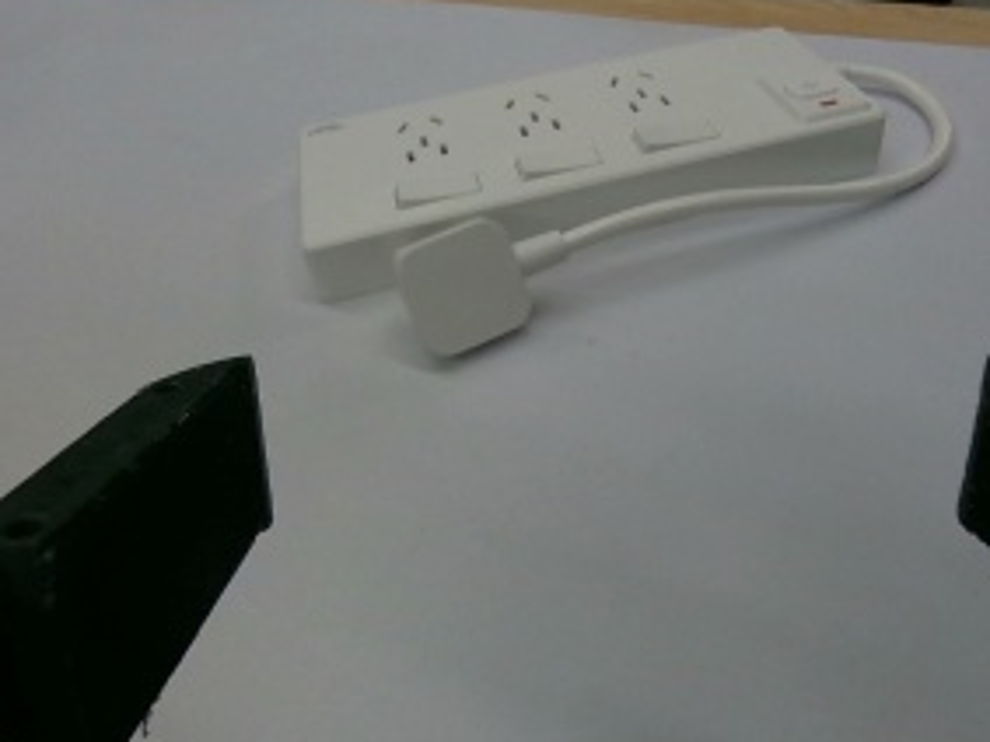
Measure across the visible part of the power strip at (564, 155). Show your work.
True size: about 20.7 cm
Edge pixels: (303, 217), (855, 88)
Size in pixels = sqrt((855 - 303)^2 + (217 - 88)^2) = 567 px
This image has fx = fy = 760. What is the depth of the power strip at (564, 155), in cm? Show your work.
Depth = focal length * true size / size in pixels = 760 * 20.7 / 567 = 27.7 cm
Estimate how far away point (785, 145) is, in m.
0.27
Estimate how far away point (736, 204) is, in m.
0.25
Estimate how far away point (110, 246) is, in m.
0.31
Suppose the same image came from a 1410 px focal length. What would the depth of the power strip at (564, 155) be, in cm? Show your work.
Depth = focal length * true size / size in pixels = 1410 * 20.7 / 567 = 51.5 cm
